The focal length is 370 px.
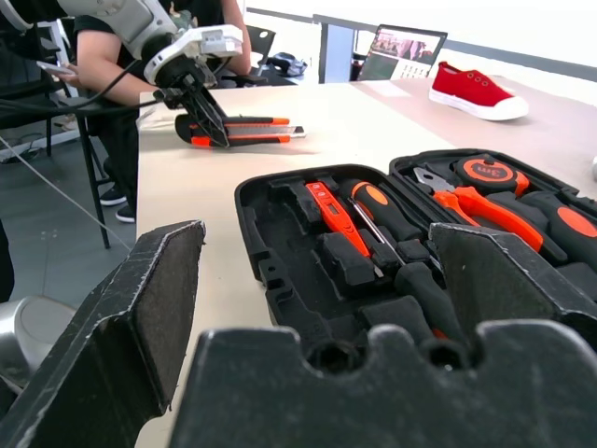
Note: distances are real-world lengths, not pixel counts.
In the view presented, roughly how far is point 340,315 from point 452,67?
555 millimetres

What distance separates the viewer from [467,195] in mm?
307

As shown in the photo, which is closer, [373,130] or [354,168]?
[354,168]

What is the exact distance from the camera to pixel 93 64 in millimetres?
824

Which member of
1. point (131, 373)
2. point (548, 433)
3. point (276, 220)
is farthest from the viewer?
point (276, 220)

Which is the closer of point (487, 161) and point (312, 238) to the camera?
point (312, 238)

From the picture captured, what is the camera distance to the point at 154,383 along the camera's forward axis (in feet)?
0.212

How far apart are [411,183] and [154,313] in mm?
295

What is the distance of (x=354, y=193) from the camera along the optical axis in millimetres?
322

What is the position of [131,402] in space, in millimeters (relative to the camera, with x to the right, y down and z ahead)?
(-28, 30, 61)

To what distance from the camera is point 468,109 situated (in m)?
0.595

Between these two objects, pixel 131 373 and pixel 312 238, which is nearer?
pixel 131 373

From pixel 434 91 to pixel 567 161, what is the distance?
24.1cm

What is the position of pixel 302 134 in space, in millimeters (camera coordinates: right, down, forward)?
(11, -122, 502)

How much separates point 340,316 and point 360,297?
1.15 inches

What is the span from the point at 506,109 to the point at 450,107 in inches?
4.46

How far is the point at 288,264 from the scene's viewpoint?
26.3 centimetres

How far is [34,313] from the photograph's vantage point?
368mm

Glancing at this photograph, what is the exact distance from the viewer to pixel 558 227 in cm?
27.5

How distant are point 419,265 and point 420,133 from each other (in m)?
0.370

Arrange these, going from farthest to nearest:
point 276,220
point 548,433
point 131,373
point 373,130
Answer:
point 373,130 > point 276,220 > point 131,373 > point 548,433

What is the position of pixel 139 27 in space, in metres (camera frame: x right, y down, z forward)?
(-0.166, -0.211, 0.388)

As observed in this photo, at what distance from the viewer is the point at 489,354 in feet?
0.152
